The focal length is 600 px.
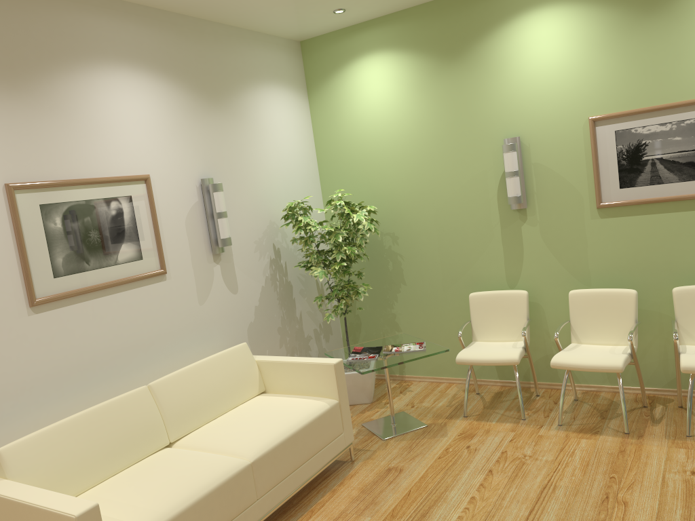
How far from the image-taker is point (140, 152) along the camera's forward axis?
4103mm

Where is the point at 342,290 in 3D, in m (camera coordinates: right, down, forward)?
(-0.04, 0.26, 5.28)

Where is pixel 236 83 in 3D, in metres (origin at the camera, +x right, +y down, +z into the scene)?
(-0.92, -1.46, 4.97)

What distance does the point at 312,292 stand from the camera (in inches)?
225

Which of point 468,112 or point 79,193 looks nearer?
point 79,193

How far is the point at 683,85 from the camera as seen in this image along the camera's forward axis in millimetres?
4225

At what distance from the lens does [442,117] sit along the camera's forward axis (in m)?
5.17

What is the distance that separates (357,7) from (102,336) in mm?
3246

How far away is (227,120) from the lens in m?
4.85

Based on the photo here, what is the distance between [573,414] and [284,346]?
2418 millimetres

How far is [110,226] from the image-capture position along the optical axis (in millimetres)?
3869

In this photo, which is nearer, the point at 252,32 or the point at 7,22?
the point at 7,22

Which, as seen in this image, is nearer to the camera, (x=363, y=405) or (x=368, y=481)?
(x=368, y=481)

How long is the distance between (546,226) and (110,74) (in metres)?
3.43

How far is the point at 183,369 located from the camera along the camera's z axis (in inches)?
154

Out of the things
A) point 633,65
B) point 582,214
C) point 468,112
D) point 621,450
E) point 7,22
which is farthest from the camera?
point 468,112

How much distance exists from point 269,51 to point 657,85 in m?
3.16

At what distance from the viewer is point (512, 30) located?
4.75m

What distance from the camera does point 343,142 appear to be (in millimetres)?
5714

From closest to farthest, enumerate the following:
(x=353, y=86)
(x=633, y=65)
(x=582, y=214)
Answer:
1. (x=633, y=65)
2. (x=582, y=214)
3. (x=353, y=86)

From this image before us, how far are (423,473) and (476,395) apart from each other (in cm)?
141

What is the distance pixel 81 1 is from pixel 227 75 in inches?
51.2

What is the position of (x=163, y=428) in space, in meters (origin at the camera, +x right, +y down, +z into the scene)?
(-1.11, 1.02, 3.64)
